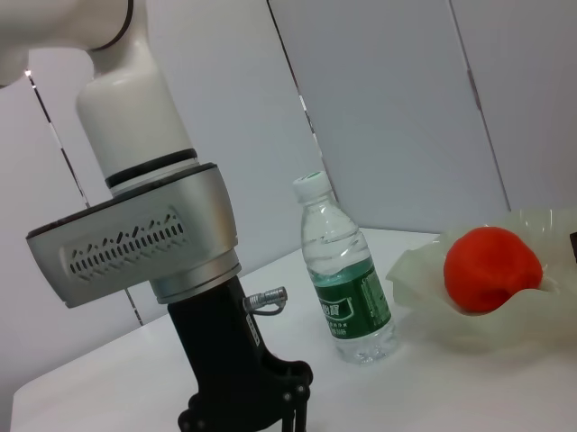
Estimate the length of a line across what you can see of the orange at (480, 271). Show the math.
Real size ≈ 8.3 cm
Edges: (446, 289), (528, 246)
Size in pixels = √((528 - 446)² + (289 - 246)²) = 93 px
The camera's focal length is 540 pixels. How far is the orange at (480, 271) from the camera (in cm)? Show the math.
Distance from the camera = focal length × real size / size in pixels = 540 × 8.3 / 93 = 48.2 cm
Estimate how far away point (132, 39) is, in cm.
33.6
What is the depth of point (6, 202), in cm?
79.4
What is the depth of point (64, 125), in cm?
82.1
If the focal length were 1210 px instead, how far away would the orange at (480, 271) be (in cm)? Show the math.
Distance from the camera = focal length × real size / size in pixels = 1210 × 8.3 / 93 = 108.0 cm
